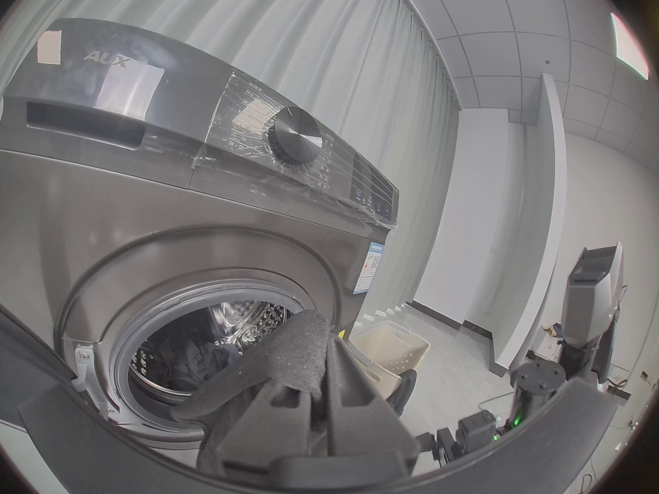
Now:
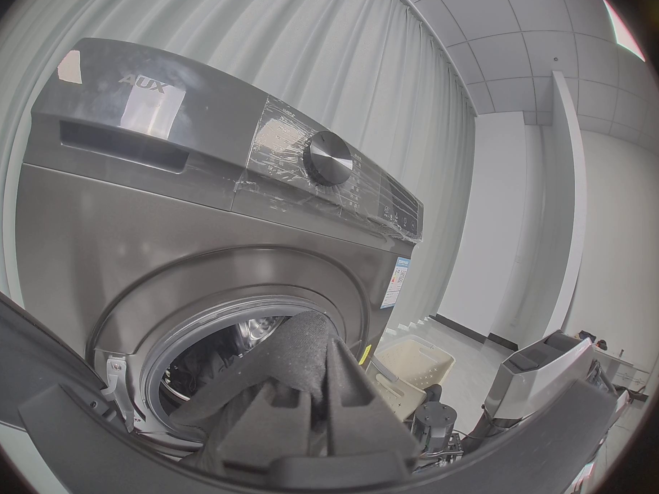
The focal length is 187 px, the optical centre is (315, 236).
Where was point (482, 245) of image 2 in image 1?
[459, 235]
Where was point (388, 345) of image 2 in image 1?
[363, 331]
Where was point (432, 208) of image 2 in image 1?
[411, 197]
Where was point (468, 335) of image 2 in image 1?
[444, 322]
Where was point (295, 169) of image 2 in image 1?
[259, 145]
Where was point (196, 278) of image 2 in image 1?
[155, 260]
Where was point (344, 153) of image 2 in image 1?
[312, 130]
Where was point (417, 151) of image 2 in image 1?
[399, 140]
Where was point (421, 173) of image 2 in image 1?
[401, 162]
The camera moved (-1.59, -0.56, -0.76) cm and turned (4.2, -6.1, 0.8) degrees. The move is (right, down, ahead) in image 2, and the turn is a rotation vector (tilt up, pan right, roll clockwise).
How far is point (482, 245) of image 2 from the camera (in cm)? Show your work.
In image 1: (459, 235)
Lens distortion: too large to triangulate
Estimated depth ≈ 174.7 cm
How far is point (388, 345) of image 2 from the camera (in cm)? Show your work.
In image 1: (363, 331)
Lens distortion: too large to triangulate
Estimated depth ≈ 67.8 cm
